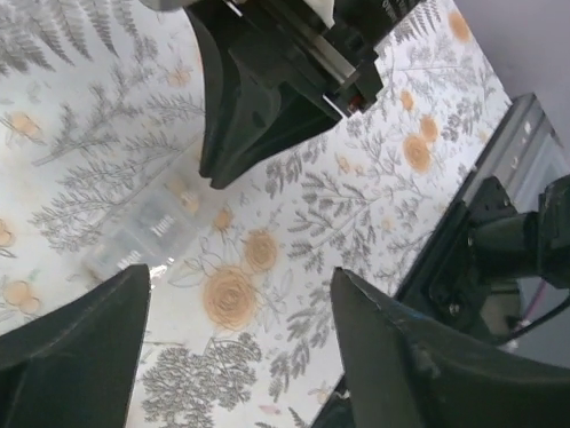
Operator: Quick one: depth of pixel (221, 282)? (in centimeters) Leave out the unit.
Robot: 29.4
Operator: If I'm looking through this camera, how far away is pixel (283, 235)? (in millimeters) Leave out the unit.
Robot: 333
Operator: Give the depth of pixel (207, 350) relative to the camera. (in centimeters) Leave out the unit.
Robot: 27.7
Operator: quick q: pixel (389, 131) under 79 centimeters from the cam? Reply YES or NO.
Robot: YES
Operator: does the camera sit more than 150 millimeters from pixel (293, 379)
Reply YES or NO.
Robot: YES
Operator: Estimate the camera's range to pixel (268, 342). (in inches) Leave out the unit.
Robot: 12.0
